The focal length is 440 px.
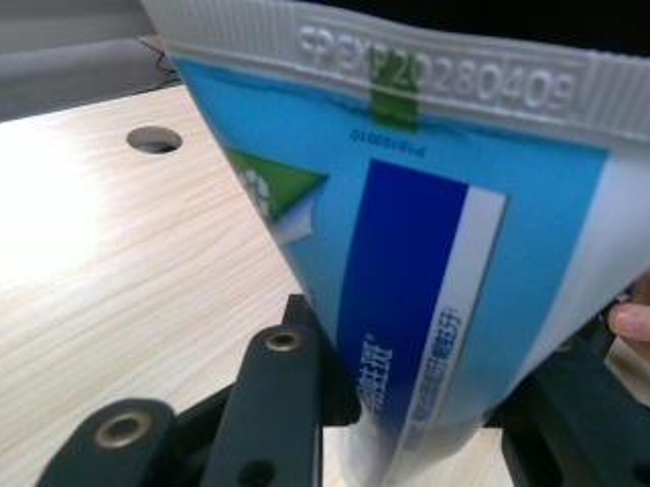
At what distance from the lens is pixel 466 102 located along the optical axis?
0.148ft

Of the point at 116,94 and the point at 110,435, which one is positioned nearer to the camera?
the point at 110,435

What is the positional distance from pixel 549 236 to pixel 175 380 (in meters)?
0.26

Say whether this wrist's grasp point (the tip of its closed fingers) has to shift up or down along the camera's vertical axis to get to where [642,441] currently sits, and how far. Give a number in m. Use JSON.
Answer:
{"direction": "down", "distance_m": 0.017}

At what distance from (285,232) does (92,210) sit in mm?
338

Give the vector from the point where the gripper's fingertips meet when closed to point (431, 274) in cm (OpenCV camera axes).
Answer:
(-0.3, -0.3, -5.6)

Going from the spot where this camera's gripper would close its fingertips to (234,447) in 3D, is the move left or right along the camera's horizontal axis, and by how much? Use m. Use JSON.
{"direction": "left", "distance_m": 0.027}

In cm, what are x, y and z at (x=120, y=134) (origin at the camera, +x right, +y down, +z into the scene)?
(-19.3, -10.3, 43.0)

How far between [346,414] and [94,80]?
6.244ft

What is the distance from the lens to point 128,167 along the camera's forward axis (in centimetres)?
39.6

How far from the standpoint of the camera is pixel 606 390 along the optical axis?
6.1 cm

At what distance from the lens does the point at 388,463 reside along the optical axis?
82 millimetres

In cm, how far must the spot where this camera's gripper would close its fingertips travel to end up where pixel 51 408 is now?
21.8

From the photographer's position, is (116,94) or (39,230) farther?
(116,94)

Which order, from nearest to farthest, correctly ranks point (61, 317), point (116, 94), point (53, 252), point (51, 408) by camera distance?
point (51, 408) < point (61, 317) < point (53, 252) < point (116, 94)

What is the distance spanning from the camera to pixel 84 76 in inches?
65.24

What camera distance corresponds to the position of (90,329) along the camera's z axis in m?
0.28

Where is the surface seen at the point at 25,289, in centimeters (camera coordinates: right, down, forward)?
(-18.7, 2.9, 28.7)

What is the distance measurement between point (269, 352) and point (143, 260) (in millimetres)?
279

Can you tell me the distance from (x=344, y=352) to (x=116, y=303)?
263 millimetres

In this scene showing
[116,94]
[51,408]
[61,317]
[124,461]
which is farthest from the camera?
[116,94]

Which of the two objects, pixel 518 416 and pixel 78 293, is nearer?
pixel 518 416

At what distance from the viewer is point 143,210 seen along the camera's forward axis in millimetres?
362

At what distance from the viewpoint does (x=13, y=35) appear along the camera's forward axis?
1.27m

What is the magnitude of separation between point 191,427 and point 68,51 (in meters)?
2.04

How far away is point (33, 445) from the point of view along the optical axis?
22.4cm

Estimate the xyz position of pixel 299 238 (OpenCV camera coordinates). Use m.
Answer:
(-0.003, -0.001, 0.061)
